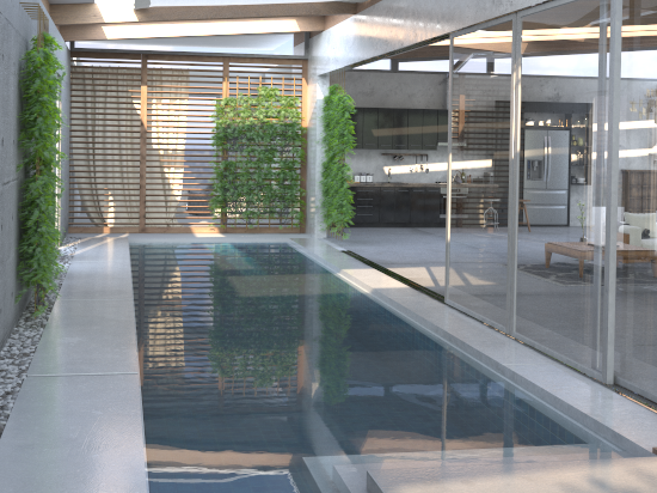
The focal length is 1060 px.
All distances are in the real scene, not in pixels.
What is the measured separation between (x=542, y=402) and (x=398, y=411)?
999 millimetres

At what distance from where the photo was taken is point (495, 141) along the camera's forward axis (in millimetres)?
9322

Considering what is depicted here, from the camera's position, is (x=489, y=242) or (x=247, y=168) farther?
(x=247, y=168)

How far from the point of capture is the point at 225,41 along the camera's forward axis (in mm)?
18241

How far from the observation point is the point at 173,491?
516 cm

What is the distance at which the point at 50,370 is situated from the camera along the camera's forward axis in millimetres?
7383

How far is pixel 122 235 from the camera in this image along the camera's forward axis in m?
18.0

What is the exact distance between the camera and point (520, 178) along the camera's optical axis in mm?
8745

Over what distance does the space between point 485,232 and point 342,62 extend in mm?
6742

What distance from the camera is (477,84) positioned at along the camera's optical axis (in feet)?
32.1

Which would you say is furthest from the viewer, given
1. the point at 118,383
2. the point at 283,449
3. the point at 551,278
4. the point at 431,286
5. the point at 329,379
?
the point at 431,286

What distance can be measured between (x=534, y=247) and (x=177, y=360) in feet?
9.64

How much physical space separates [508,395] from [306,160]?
11979 mm

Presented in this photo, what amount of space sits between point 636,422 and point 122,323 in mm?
4675

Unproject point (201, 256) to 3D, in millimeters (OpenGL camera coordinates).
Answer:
(-1830, -140, -15329)

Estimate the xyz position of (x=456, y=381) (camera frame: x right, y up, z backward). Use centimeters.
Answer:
(91, -95, -758)

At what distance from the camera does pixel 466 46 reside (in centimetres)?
1007

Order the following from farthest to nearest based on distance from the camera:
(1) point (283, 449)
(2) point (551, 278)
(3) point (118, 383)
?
(2) point (551, 278)
(3) point (118, 383)
(1) point (283, 449)

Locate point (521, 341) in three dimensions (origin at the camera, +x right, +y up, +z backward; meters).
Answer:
(1.58, -0.78, -8.75)

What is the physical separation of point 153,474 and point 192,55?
1363 cm

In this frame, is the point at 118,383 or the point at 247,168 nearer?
the point at 118,383

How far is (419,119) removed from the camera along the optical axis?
2046cm

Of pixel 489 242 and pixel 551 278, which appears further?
pixel 489 242
